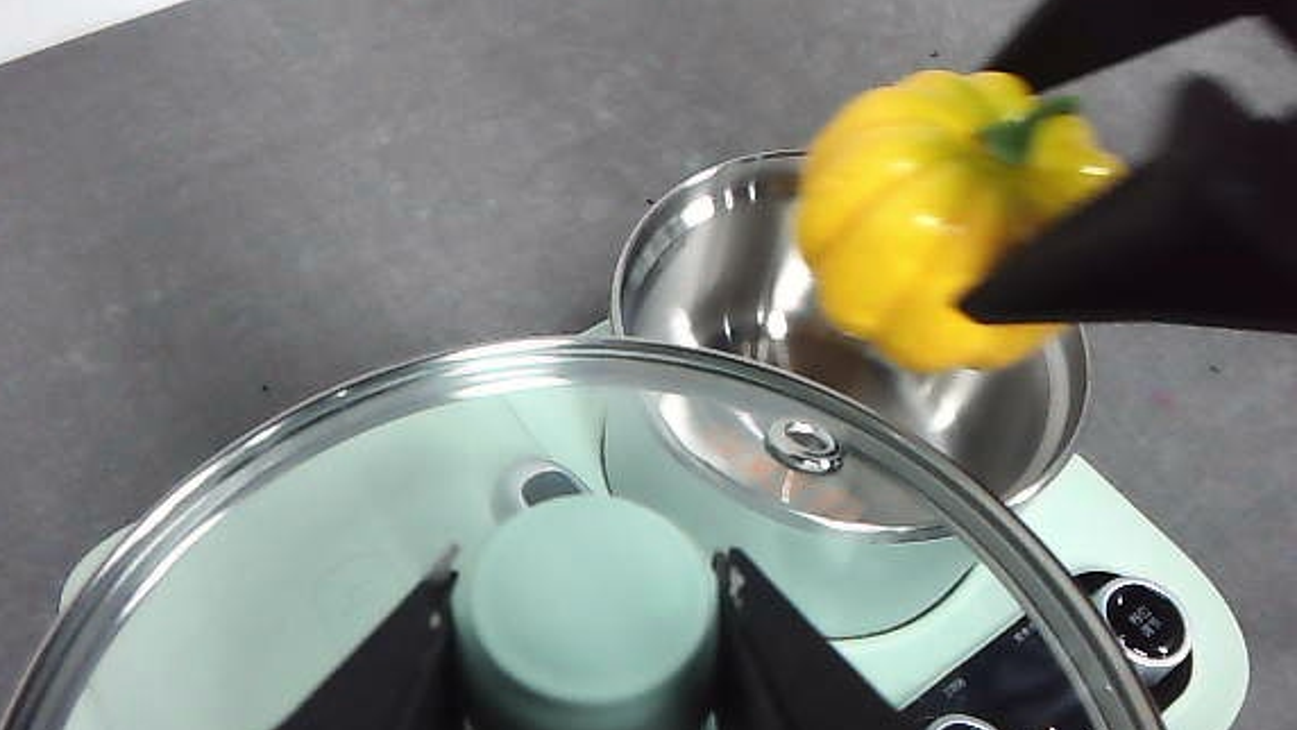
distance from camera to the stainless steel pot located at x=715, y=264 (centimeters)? 37.2
